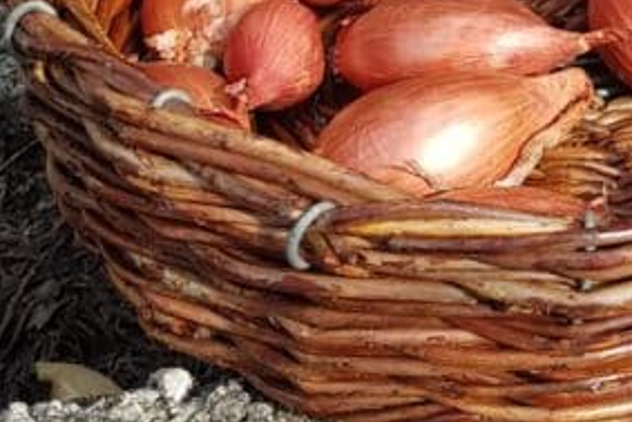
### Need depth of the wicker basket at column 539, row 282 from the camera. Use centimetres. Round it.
approx. 67 centimetres

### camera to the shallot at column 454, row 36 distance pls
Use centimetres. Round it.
approx. 82 centimetres

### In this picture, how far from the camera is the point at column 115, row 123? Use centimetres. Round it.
approx. 72 centimetres

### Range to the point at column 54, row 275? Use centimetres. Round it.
approx. 96 centimetres

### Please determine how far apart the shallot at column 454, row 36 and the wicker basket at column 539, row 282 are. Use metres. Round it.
approx. 0.15 metres

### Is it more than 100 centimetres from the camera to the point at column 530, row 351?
no

